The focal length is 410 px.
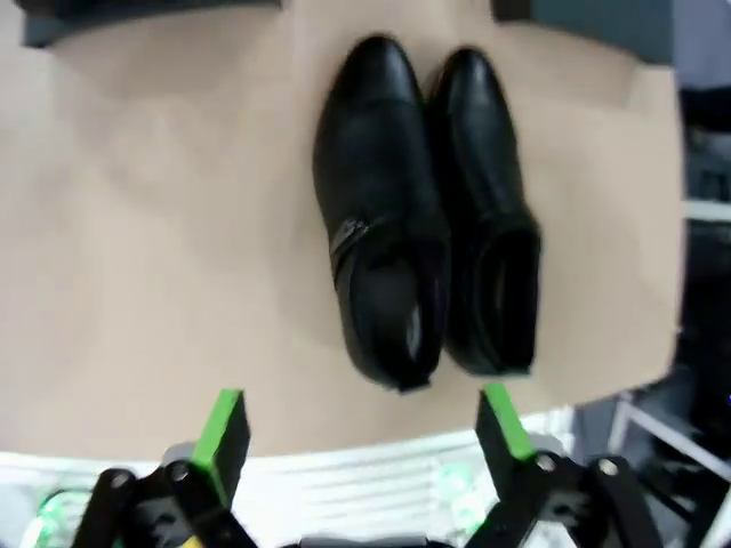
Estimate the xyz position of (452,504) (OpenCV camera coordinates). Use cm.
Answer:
(13.2, 33.6, 55.2)

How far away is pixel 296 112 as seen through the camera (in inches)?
12.52

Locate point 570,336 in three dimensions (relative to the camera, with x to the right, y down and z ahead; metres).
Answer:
(0.225, 0.061, 0.413)

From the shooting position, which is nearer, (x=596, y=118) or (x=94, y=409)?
(x=94, y=409)

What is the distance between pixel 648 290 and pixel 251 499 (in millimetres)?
593

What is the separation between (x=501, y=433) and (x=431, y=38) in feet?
1.130

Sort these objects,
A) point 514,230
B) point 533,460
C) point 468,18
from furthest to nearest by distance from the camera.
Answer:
1. point 468,18
2. point 514,230
3. point 533,460

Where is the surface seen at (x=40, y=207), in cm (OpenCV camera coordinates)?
(-28.2, -6.4, 27.8)

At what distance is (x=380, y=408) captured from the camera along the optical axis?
373 millimetres

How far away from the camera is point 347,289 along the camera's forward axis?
27.1cm

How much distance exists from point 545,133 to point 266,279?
301mm

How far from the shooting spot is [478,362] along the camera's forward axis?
0.981 feet

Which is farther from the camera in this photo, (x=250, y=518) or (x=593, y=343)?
(x=250, y=518)

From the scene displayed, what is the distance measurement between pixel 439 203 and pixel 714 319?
1.713 metres

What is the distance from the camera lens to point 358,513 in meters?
0.541

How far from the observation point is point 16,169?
0.872 ft

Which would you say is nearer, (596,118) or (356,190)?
(356,190)

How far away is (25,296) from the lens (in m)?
0.285

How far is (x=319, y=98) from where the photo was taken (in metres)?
0.320

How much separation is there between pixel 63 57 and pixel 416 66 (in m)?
0.323

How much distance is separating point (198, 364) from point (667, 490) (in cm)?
227.3

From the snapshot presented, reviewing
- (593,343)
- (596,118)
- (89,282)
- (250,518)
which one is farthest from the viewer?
(250,518)

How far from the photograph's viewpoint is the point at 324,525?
0.535 meters
